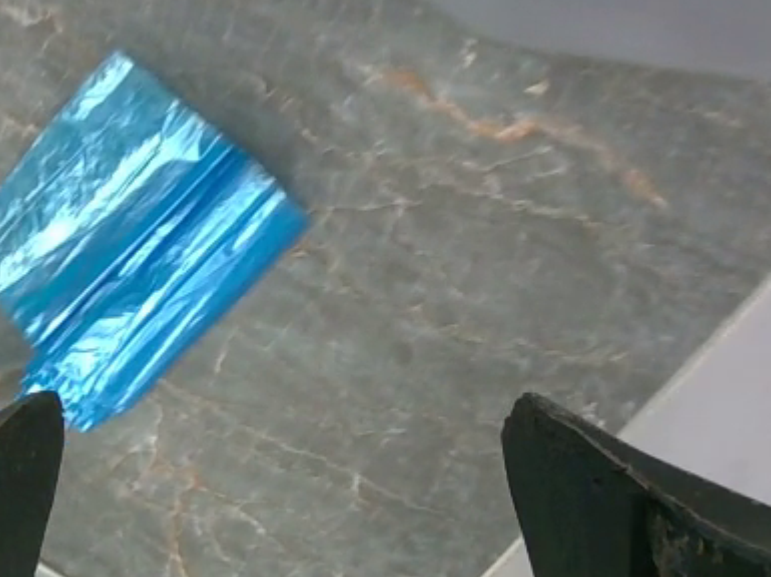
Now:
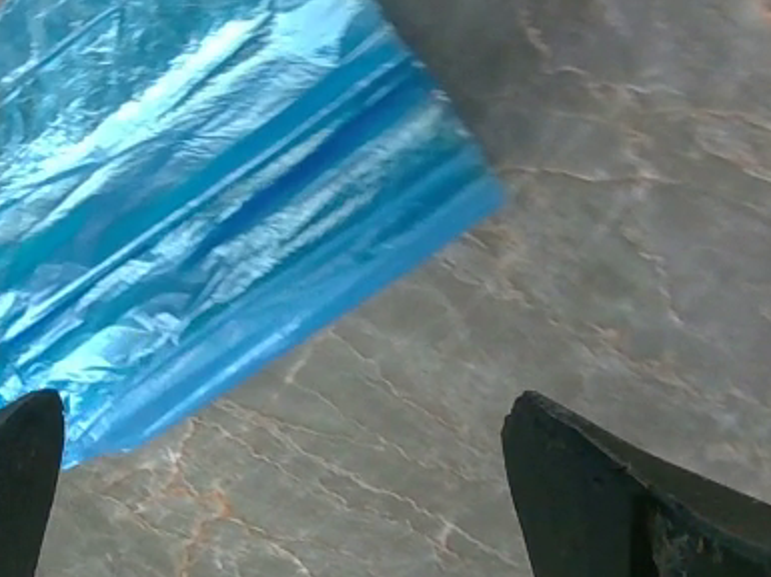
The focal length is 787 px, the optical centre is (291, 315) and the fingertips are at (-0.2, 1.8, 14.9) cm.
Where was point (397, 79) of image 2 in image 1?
[231, 159]
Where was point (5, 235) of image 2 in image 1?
[32, 287]
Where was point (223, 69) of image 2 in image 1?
[141, 173]
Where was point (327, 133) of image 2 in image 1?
[201, 194]
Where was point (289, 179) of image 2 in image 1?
[184, 222]
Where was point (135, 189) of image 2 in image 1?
[102, 245]
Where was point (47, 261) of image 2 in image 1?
[57, 295]
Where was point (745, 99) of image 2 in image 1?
[441, 149]
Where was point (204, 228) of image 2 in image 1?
[143, 257]
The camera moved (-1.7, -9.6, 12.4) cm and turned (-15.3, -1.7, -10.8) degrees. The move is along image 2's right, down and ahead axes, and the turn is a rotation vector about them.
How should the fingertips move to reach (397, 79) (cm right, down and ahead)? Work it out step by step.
Same point in image 1: (231, 159)
Lens distortion: small
Without the rotation = (231, 159) rotated by (15.3, 1.7, 10.8) degrees = (304, -83)
Disparity in y = -83 − 79 = -162 px
Pixels from centre = -83 − 315 = -398 px
Depth = (focal length × move down − pixels from centre × move ahead) / disparity = (787 × (-9.6) − (-398) × 12.4) / (-162) = (-7555.2 − (-4935.2)) / (-162) = -2620 / (-162) = 16.2 cm
Right of the camera = (x − centre x) × depth / focal length = (397 − 291) × 16.2 / 787 = 2.2 cm
Down from the camera = (y − centre y) × depth / focal length = (79 − 315) × 16.2 / 787 = -4.9 cm
Offset = (right, down, depth) − fingertips = (2.2, -4.9, 16.2) − (-0.2, 1.8, 14.9) = (2.4, -6.7, 1.3) cm
Between the fingers? no
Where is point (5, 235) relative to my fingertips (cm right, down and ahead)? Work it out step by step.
Same point in image 1: (32, 287)
Lens distortion: small
Without the rotation = (32, 287) rotated by (15.3, 1.7, 10.8) degrees = (75, 22)
Disparity in y = 22 − 235 = -213 px
Pixels from centre = 22 − 315 = -293 px
Depth = (focal length × move down − pixels from centre × move ahead) / disparity = (787 × (-9.6) − (-293) × 12.4) / (-213) = (-7555.2 − (-3633.2)) / (-213) = -3922 / (-213) = 18.4 cm
Right of the camera = (x − centre x) × depth / focal length = (5 − 291) × 18.4 / 787 = -6.7 cm
Down from the camera = (y − centre y) × depth / focal length = (235 − 315) × 18.4 / 787 = -1.9 cm
Offset = (right, down, depth) − fingertips = (-6.7, -1.9, 18.4) − (-0.2, 1.8, 14.9) = (-6.5, -3.7, 3.5) cm
Between the fingers? no
